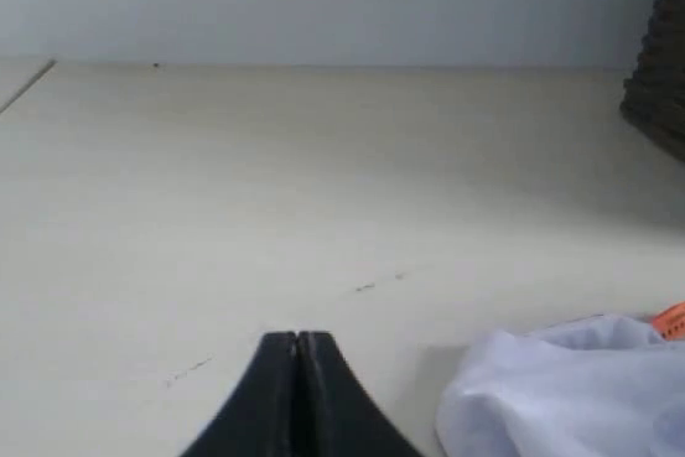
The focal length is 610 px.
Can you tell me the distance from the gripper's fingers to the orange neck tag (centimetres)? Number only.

29.5

